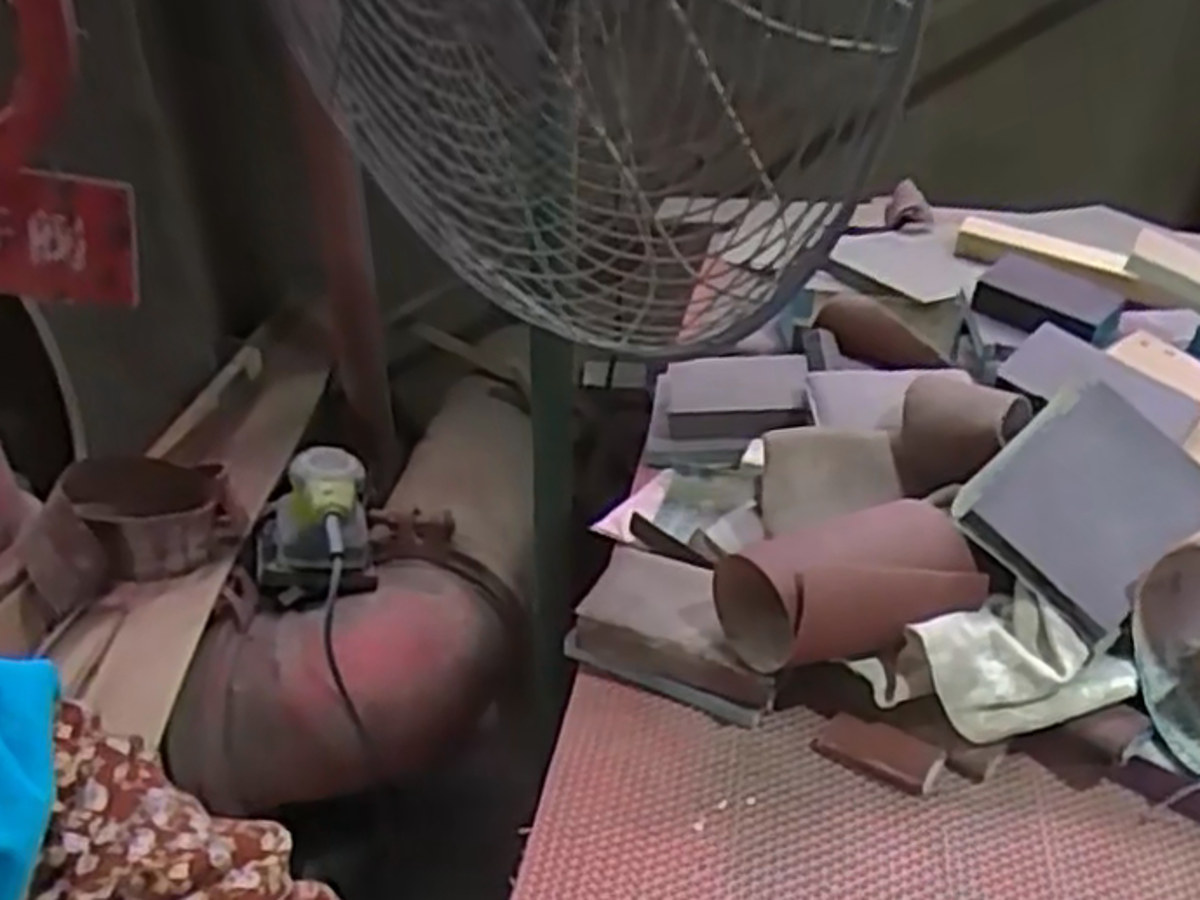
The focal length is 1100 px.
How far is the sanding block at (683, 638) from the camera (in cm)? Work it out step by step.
Endpoints: (575, 609), (776, 688)
True size ~ 12.3 cm
Size in pixels = sqrt((776 - 575)**2 + (688 - 609)**2) = 216 px
Depth = focal length * true size / size in pixels = 1100 * 12.3 / 216 = 62.6 cm
